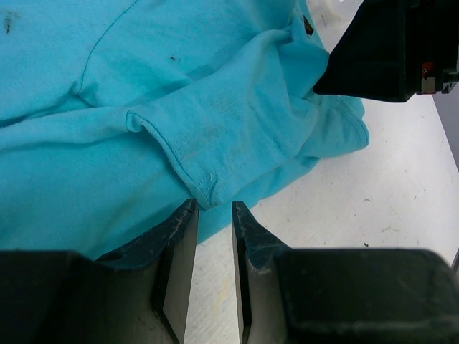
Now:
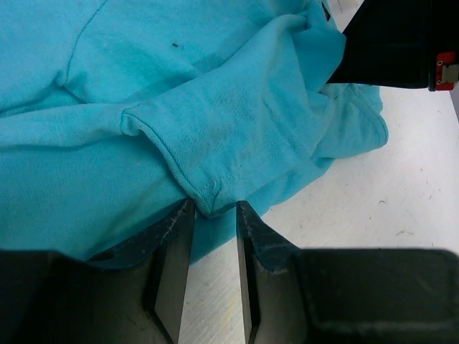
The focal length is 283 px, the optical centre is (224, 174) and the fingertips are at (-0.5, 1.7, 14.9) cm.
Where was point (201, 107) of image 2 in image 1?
[194, 108]
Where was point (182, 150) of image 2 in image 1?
[180, 146]
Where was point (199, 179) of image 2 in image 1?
[197, 173]
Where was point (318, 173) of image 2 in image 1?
[303, 170]
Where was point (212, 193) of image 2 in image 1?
[209, 186]
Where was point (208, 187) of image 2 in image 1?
[205, 181]
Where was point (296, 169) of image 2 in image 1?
[282, 166]
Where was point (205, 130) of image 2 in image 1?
[199, 128]
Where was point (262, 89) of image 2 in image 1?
[248, 94]
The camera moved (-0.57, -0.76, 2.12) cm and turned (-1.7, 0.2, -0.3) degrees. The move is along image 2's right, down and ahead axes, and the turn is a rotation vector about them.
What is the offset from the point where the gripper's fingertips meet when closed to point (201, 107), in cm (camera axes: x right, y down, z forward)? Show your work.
Match in image 1: (194, 108)
Lens distortion: small
Corrected for the turn = (194, 108) rotated by (1.7, -0.2, 0.3) degrees = (193, 99)
Shift in x = 193 − 201 = -8 px, too small to triangulate
Depth by eye ≈ 13.5 cm
Right of the camera = (x − centre x) × depth ÷ focal length = (201 − 224) × 13.5 ÷ 283 = -1.1 cm
Down from the camera = (y − centre y) × depth ÷ focal length = (107 − 174) × 13.5 ÷ 283 = -3.2 cm
Offset = (right, down, depth) − fingertips = (-1.1, -3.2, 13.5) − (-0.5, 1.7, 14.9) = (-0.6, -4.9, -1.4) cm
If I closed now, would that point be between the fingertips? no
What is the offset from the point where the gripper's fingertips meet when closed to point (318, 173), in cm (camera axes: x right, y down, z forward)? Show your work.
Match in image 1: (303, 170)
Lens distortion: small
Corrected for the turn = (303, 170) rotated by (1.7, -0.2, 0.3) degrees = (302, 162)
Shift in x = 302 − 318 = -16 px
Pixels from centre = 302 − 224 = 78 px
Depth = (focal length × move right − pixels from centre × move ahead) ÷ shift = (283 × (-0.57) − 78 × 2.12) ÷ (-16) = (-161.31 − 165.36) ÷ (-16) = -326.67 ÷ (-16) = 20.4 cm
Right of the camera = (x − centre x) × depth ÷ focal length = (318 − 224) × 20.4 ÷ 283 = 6.8 cm
Down from the camera = (y − centre y) × depth ÷ focal length = (173 − 174) × 20.4 ÷ 283 = -0.1 cm
Offset = (right, down, depth) − fingertips = (6.8, -0.1, 20.4) − (-0.5, 1.7, 14.9) = (7.3, -1.8, 5.5) cm
If I closed now, would that point be between the fingertips? no
